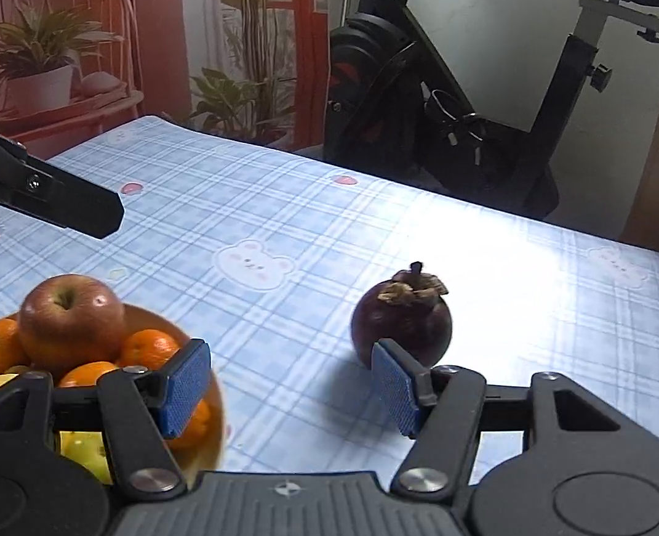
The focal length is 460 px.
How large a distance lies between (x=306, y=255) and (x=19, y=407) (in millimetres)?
294

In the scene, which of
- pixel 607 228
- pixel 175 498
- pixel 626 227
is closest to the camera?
pixel 175 498

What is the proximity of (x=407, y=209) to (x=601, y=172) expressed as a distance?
3.071 feet

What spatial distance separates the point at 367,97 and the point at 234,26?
402 mm

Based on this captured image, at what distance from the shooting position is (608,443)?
62 millimetres

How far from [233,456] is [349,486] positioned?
0.598 feet

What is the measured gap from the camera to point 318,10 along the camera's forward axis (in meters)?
1.008

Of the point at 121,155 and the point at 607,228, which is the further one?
the point at 607,228

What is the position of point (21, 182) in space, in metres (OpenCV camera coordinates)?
(-0.092, -0.025, 0.115)

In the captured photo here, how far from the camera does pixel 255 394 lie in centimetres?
25.3

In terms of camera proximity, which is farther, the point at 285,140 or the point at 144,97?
the point at 285,140

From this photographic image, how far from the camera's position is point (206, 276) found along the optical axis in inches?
13.20

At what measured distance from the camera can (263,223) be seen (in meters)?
0.396

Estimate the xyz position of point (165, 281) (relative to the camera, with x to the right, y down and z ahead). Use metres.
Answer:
(-0.121, 0.011, 0.328)

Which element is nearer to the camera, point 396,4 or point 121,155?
point 121,155

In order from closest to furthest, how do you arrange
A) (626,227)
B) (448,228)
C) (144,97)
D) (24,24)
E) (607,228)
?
(448,228) < (626,227) < (24,24) < (144,97) < (607,228)

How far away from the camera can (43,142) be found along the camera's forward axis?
780 mm

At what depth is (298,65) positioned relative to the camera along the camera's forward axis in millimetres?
1061

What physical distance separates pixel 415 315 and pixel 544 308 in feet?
0.460

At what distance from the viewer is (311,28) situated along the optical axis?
1.024 meters

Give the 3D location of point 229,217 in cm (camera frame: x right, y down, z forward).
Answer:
(-8.9, -4.5, 40.2)

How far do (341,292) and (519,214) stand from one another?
0.776 meters

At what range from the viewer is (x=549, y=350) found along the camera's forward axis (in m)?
0.282
